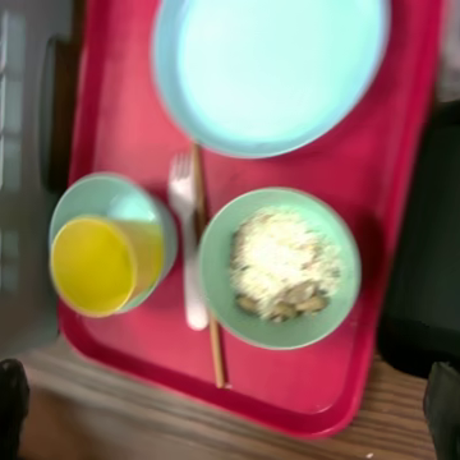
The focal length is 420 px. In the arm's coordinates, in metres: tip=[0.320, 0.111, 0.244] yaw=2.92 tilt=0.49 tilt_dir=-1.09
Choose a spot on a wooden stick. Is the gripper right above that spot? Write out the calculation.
Wooden stick: pixel (217, 350)
Where the gripper would land: (328, 254)
Offset right in the image ~ -0.096 m
Offset up in the image ~ -0.091 m
Image right, in the arm's axes = (cos(yaw), sin(yaw)) = (cos(2.92), sin(2.92)) = (-0.976, 0.220)
Image up, in the arm's axes = (-sin(yaw), cos(yaw)) = (-0.220, -0.976)
Move = offset right * image right + offset up * image up = -0.096 * (-0.976, 0.220) + (-0.091) * (-0.220, -0.976) = (0.114, 0.068) m
Goal = tip + move = (0.320, 0.111) + (0.114, 0.068) = (0.434, 0.179) m
Distance to move = sqrt(0.114**2 + 0.068**2) = 0.133 m
Lined up (within 0.02 m)? 0.133 >= 0.02, so no
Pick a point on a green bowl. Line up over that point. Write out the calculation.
Green bowl: pixel (290, 334)
Where the gripper would land: (328, 254)
Offset right in the image ~ -0.027 m
Offset up in the image ~ -0.062 m
Image right, in the arm's axes = (cos(yaw), sin(yaw)) = (cos(2.92), sin(2.92)) = (-0.976, 0.220)
Image up, in the arm's axes = (-sin(yaw), cos(yaw)) = (-0.220, -0.976)
Move = offset right * image right + offset up * image up = -0.027 * (-0.976, 0.220) + (-0.062) * (-0.220, -0.976) = (0.040, 0.055) m
Goal = tip + move = (0.320, 0.111) + (0.040, 0.055) = (0.360, 0.166) m
Distance to move = sqrt(0.040**2 + 0.055**2) = 0.068 m
Lined up before moving (within 0.02 m)? 0.068 >= 0.02, so no
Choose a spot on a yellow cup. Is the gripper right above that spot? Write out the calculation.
Yellow cup: pixel (106, 251)
Where the gripper would land: (328, 254)
Offset right in the image ~ -0.158 m
Offset up in the image ~ 0.004 m
Image right, in the arm's axes = (cos(yaw), sin(yaw)) = (cos(2.92), sin(2.92)) = (-0.976, 0.220)
Image up, in the arm's axes = (-sin(yaw), cos(yaw)) = (-0.220, -0.976)
Move = offset right * image right + offset up * image up = -0.158 * (-0.976, 0.220) + 0.004 * (-0.220, -0.976) = (0.153, -0.039) m
Goal = tip + move = (0.320, 0.111) + (0.153, -0.039) = (0.473, 0.072) m
Distance to move = sqrt(0.153**2 + (-0.039)**2) = 0.158 m
Lined up (within 0.02 m)? 0.158 >= 0.02, so no
